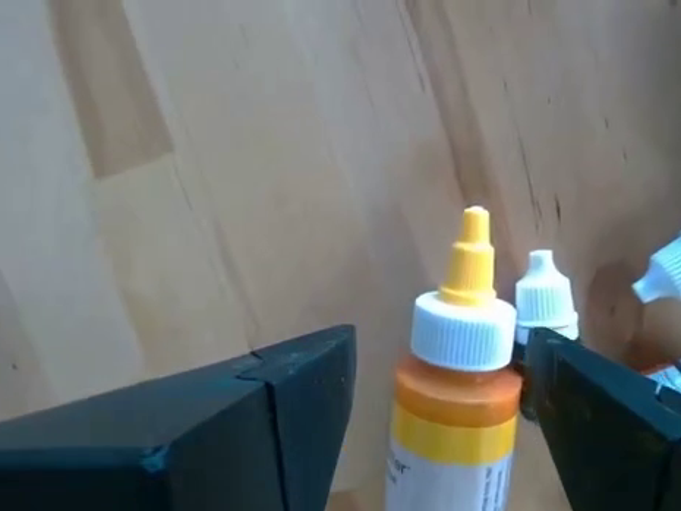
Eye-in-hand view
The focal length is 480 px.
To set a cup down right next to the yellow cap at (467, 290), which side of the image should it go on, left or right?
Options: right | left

right

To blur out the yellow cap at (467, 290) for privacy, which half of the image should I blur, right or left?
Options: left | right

right

